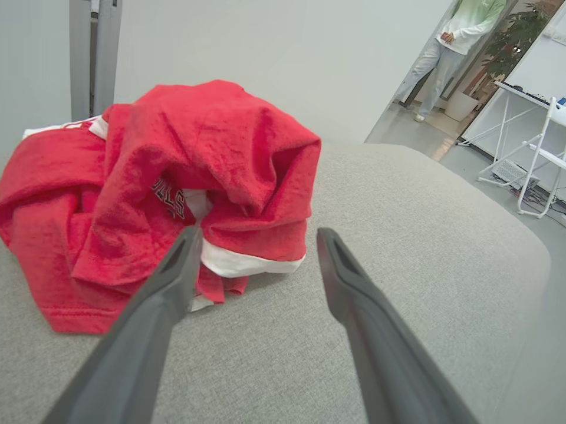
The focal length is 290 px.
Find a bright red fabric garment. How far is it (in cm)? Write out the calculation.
Position in the image: (63, 172)
Endpoints: (17, 258), (320, 145)
Size in pixels = √((320 − 17)² + (258 − 145)²) = 323 px
Actual size ≈ 21.3 cm
Distance from the camera = focal length × actual size / size in pixels = 290 × 21.3 / 323 = 19.1 cm
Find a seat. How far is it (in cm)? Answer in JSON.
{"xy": [562, 115], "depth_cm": 202.9}
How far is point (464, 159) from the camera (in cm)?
308.9
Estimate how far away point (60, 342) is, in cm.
18.8
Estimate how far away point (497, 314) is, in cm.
38.0
